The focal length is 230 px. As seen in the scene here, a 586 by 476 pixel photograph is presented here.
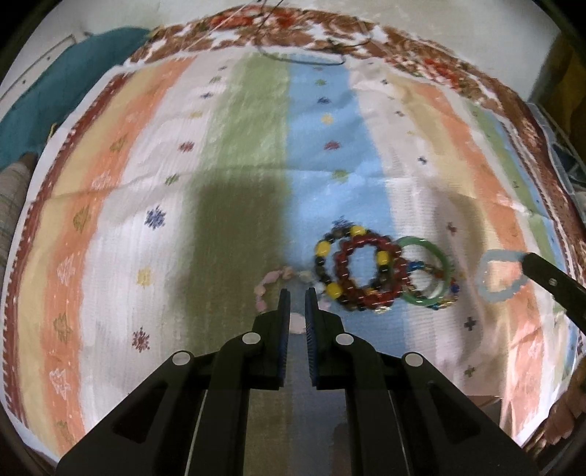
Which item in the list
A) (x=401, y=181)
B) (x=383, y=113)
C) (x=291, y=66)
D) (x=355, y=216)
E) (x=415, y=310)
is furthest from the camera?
(x=291, y=66)

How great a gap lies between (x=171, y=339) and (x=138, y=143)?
0.865 feet

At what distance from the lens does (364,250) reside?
0.683ft

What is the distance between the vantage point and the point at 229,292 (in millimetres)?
178

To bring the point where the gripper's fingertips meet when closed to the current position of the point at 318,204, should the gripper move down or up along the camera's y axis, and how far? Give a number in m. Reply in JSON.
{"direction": "up", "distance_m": 0.072}

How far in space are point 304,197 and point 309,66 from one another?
336 millimetres

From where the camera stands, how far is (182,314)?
16.3 centimetres

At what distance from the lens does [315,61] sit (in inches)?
14.57

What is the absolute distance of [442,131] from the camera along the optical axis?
31.7 cm

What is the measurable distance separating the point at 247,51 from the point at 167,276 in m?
0.508

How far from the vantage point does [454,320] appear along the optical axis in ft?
0.603

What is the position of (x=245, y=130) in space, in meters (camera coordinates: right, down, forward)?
(-0.065, -0.142, 0.257)

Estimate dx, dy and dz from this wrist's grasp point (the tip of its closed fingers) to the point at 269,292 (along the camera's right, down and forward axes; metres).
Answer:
(-0.023, 0.007, 0.053)

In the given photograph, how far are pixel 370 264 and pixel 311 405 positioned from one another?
0.136 m

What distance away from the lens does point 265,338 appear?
76 mm

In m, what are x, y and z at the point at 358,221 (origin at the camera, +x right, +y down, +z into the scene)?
(0.062, -0.021, 0.220)

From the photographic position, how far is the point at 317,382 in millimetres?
63

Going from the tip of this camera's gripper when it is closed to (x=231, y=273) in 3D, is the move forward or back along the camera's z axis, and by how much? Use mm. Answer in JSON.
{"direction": "forward", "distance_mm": 54}

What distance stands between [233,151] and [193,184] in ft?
0.210

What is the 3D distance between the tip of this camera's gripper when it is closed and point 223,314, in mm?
75

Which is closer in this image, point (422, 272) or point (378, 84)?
point (422, 272)

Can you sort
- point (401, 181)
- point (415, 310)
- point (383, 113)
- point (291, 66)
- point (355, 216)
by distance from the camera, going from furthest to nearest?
point (291, 66) > point (383, 113) > point (401, 181) > point (355, 216) > point (415, 310)

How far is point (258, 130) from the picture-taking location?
259 mm

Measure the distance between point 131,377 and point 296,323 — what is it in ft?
0.524

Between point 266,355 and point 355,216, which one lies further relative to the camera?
point 355,216

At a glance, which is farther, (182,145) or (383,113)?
(383,113)

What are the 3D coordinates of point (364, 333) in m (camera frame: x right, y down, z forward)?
(0.059, 0.079, 0.178)
